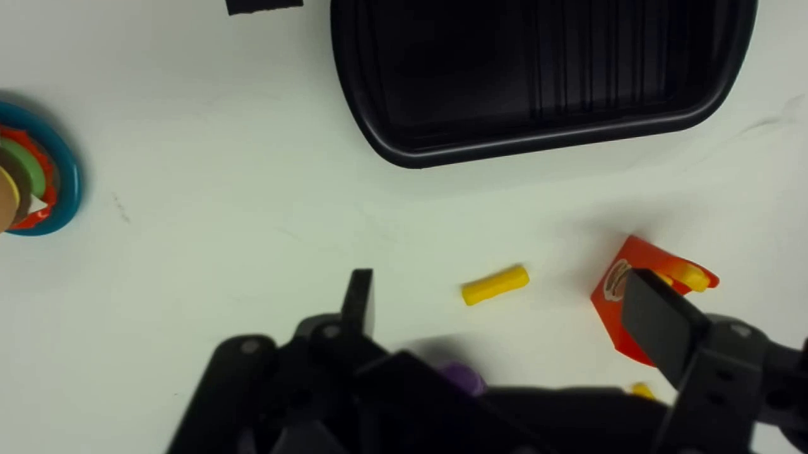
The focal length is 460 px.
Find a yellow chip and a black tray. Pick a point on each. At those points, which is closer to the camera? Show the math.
Yellow chip: pixel (495, 285), depth ≈ 36.5 cm
Black tray: pixel (454, 70), depth ≈ 31.8 cm
Depths: 31.8 < 36.5
Answer: black tray
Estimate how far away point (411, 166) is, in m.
0.313
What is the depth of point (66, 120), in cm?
32.7
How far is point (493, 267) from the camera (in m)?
0.369
